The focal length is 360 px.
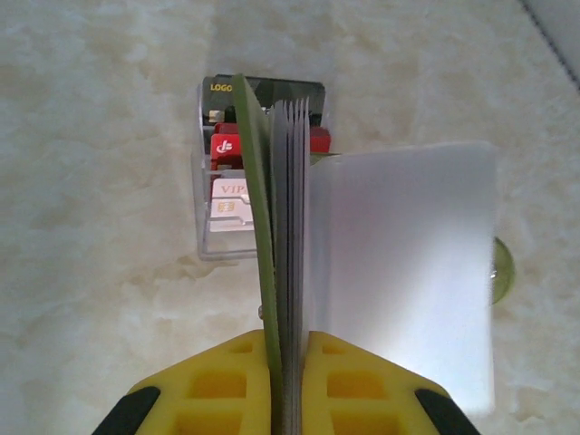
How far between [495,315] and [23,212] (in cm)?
40.7

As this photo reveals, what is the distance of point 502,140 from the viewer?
1.413 feet

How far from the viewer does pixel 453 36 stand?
0.48m

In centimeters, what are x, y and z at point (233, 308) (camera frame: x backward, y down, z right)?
(-27.0, 6.7, -3.8)

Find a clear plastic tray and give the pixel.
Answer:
[206,237]

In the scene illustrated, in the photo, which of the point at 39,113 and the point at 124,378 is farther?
the point at 39,113

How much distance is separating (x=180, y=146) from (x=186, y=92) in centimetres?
5.8

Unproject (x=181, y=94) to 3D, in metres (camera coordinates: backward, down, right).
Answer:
(-0.324, -0.115, -0.093)

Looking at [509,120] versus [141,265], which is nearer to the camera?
[141,265]

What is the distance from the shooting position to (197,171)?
29.5 centimetres

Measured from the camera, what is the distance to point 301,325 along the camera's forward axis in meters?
0.07

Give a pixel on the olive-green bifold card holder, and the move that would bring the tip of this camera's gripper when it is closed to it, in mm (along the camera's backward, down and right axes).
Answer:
(265, 172), offset (18, -44, -5)

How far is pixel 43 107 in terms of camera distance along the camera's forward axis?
284mm

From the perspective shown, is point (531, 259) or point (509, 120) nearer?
point (531, 259)

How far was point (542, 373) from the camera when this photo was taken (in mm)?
327

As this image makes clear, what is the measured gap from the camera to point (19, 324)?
8.98 inches

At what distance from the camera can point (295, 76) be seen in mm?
372

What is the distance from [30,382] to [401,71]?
0.46 meters

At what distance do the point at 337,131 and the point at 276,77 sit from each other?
0.08 meters
